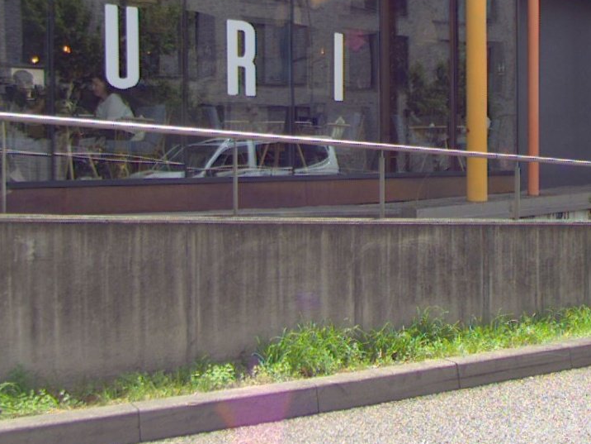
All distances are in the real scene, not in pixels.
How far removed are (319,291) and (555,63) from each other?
978 cm

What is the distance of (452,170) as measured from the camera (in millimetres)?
12063

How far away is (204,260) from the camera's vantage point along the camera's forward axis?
16.8 feet

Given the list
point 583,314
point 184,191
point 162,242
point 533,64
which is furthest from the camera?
point 533,64

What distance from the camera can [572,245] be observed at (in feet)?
23.0

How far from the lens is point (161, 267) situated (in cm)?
501

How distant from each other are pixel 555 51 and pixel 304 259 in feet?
32.3

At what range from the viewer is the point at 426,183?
11.6 m

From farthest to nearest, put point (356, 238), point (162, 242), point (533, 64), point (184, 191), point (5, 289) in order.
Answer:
point (533, 64) > point (184, 191) > point (356, 238) > point (162, 242) > point (5, 289)

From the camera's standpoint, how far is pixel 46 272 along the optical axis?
4.67 m

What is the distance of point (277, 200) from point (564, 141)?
21.5ft

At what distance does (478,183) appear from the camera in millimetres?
10866

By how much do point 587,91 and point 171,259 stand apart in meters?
11.5

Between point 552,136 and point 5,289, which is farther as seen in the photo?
point 552,136

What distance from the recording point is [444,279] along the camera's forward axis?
20.3ft

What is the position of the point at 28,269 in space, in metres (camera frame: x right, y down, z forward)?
(-1.47, 0.24, 4.60)

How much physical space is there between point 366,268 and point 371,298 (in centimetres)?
21

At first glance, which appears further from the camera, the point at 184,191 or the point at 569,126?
the point at 569,126

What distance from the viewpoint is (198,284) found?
5.09 meters

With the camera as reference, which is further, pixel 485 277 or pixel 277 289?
pixel 485 277

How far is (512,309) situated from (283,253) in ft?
7.39

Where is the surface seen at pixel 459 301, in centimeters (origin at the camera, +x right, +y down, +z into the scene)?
(127, 59, 627)

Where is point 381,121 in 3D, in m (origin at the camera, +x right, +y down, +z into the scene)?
(1.31, -1.46, 12.13)
